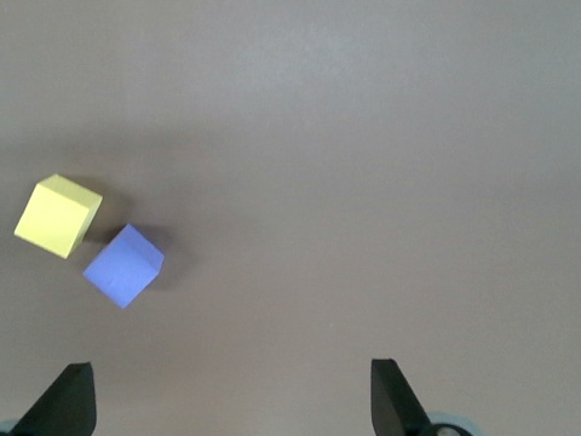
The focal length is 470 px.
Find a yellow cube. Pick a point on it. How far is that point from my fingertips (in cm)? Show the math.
Where the fingertips would meet: at (233, 368), depth ≈ 16.4 cm
Yellow cube: at (57, 216), depth ≈ 49.6 cm
Ahead = object depth − fingertip depth = 49.6 − 16.4 = 33.2 cm
Right of the fingertips ≈ -20.9 cm
Down from the fingertips ≈ -4.0 cm
Total distance = √(ahead² + right² + down²) = √(33.2² + (-20.9)² + (-4.0)²) = 39.4 cm
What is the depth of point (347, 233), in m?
0.59
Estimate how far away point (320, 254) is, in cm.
59.7
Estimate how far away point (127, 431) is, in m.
0.63
